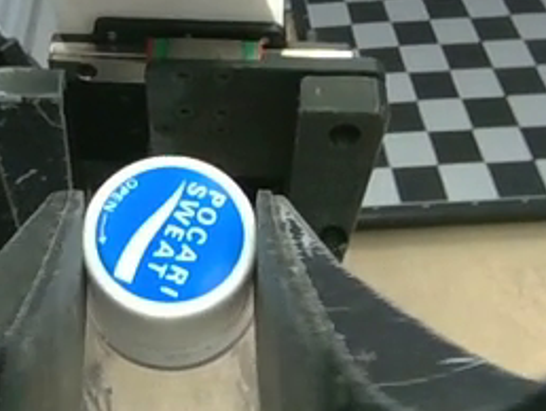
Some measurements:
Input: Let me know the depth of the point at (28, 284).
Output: ~3.8 inches
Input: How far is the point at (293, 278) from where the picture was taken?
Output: ~4.1 inches
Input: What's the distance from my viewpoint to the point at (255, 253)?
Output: ~4.9 inches
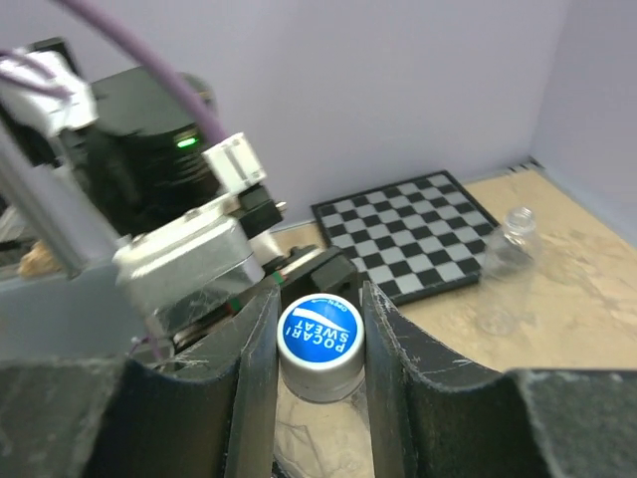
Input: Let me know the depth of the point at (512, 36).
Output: ~28.8 inches
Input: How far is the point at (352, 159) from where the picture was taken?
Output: ~32.0 inches
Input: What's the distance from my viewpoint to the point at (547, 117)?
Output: ~32.9 inches
